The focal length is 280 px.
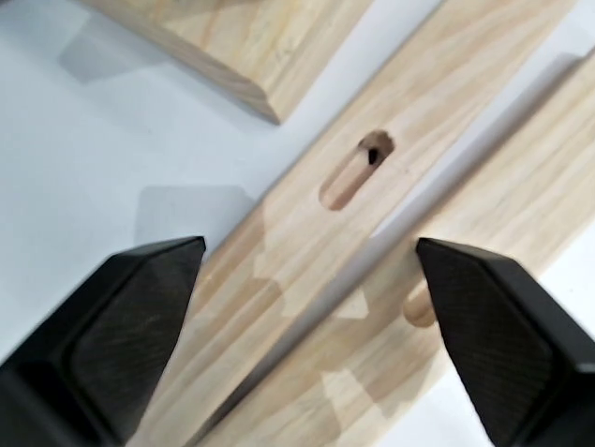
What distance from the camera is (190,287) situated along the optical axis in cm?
8.7

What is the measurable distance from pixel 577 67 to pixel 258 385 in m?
0.167

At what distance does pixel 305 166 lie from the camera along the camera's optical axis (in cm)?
10.6

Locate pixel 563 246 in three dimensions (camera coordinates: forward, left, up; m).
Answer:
(0.096, -0.092, -0.008)

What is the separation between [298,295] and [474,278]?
0.055 m

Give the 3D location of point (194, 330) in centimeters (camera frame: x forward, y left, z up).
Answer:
(10.3, 3.8, -3.9)

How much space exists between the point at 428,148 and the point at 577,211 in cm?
5.6

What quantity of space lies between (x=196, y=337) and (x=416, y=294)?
8.1 centimetres

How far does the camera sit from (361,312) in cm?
9.9

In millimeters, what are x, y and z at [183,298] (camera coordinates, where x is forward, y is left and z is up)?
(84, 34, -22)

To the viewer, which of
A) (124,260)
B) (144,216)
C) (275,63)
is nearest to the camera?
(124,260)

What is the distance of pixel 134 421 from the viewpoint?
0.209 ft

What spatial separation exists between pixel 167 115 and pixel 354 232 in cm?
9.7

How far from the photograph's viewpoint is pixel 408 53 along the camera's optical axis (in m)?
0.104

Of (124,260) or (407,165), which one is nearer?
(124,260)

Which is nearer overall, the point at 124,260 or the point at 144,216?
the point at 124,260

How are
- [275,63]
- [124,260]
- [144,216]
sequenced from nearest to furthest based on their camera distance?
1. [124,260]
2. [275,63]
3. [144,216]

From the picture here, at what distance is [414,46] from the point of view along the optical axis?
10.4cm

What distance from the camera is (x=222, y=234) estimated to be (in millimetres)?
118

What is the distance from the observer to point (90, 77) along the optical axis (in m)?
0.135

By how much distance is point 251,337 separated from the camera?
10.0 centimetres

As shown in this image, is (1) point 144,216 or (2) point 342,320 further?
(1) point 144,216

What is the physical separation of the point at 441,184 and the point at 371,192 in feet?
0.104
